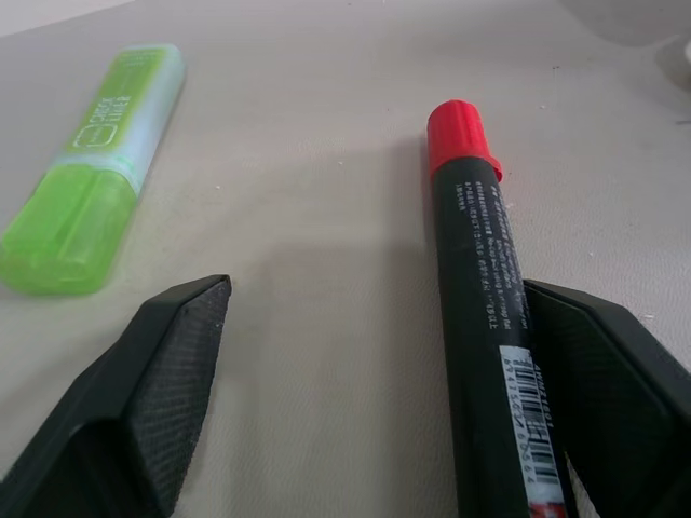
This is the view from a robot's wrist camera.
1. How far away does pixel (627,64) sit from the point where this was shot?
Maybe 151 mm.
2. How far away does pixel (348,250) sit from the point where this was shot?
Maybe 113 mm.
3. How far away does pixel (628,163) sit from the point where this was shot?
Maybe 121 mm.
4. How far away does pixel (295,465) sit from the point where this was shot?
Maybe 82 mm.
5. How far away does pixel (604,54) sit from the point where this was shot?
Maybe 156 mm.
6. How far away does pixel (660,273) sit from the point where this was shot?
Maybe 99 mm.
